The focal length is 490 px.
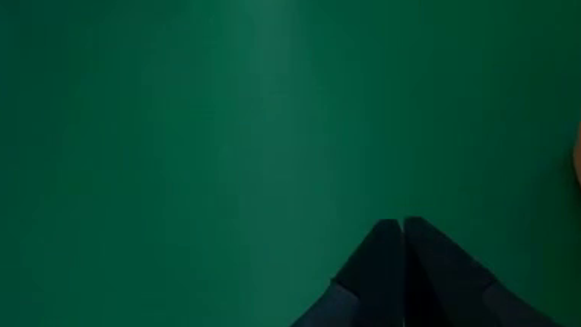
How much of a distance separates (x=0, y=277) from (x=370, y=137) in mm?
186

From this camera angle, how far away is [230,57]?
0.989ft

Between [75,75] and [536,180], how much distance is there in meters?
0.268

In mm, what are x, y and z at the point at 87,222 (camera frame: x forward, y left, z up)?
(249, 97, -28)

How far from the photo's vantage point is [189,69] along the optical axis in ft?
0.984

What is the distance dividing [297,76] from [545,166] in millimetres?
143

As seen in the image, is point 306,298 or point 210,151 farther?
point 210,151

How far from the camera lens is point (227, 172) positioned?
25.4cm

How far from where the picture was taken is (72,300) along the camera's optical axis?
22.7cm

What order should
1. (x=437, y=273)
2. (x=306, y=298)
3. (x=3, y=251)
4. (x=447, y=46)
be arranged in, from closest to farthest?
(x=437, y=273), (x=306, y=298), (x=3, y=251), (x=447, y=46)

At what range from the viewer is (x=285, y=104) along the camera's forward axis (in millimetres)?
275

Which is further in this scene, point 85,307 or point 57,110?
point 57,110

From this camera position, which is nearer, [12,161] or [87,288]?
[87,288]

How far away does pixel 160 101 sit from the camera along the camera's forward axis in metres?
0.288

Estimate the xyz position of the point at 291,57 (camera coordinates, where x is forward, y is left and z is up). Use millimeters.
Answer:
(295, -1, 64)

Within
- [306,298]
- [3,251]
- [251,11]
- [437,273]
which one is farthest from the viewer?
[251,11]

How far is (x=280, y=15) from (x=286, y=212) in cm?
14.3

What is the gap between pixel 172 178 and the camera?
0.844 feet

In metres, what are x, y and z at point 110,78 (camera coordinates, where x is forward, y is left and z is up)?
(0.304, 0.106, 0.051)

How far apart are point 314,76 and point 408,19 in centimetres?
7.4

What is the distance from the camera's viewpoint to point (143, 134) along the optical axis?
0.906ft

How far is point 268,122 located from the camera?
10.61 inches

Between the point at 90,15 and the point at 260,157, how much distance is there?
172 mm
